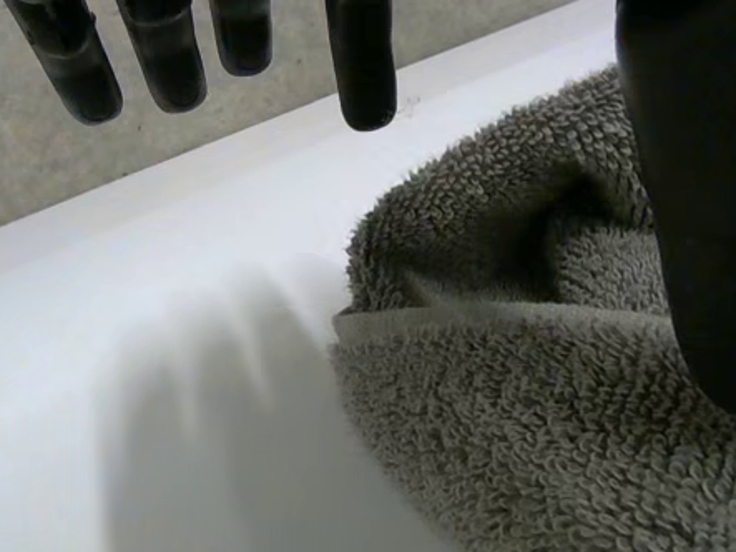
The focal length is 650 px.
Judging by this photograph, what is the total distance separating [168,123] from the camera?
0.561 meters

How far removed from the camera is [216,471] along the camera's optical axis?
0.265m

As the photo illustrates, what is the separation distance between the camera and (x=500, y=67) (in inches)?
21.99

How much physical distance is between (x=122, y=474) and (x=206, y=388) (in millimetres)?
54

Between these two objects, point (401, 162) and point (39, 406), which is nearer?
point (39, 406)

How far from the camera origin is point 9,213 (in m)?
0.535

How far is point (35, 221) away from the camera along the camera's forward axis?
0.524m

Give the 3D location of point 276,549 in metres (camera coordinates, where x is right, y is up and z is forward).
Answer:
(-0.032, -0.097, 0.229)

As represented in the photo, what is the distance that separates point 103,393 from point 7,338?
106mm

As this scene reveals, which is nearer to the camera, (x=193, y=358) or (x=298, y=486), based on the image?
(x=298, y=486)

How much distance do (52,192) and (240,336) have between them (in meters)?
0.303

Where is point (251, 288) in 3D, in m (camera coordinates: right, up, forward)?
(-0.066, -0.007, 0.369)

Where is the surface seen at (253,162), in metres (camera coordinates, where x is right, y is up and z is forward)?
(-0.090, 0.090, 0.517)

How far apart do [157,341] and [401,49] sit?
1.303ft

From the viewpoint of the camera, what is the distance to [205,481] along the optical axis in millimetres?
262

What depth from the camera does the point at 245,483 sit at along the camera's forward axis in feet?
0.842

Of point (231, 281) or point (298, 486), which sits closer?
point (298, 486)

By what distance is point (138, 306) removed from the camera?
0.381 metres

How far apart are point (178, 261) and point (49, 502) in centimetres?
17.6

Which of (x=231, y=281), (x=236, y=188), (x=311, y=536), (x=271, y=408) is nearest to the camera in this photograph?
(x=311, y=536)

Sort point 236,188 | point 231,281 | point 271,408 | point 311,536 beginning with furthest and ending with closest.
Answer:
point 236,188 > point 231,281 > point 271,408 > point 311,536

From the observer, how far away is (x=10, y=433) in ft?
1.034

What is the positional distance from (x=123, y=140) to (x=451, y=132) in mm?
278
